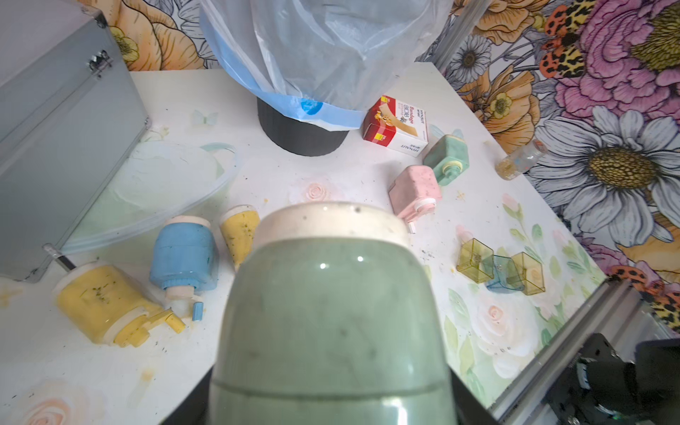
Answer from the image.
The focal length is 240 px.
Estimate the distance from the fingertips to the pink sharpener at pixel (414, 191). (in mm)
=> ~340 millimeters
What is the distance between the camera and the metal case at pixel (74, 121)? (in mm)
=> ~266 millimeters
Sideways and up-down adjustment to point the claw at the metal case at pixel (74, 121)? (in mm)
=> 289 millimeters left; 46 millimeters up
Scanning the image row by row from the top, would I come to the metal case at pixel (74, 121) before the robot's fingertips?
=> yes
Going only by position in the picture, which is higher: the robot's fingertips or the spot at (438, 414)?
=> the robot's fingertips
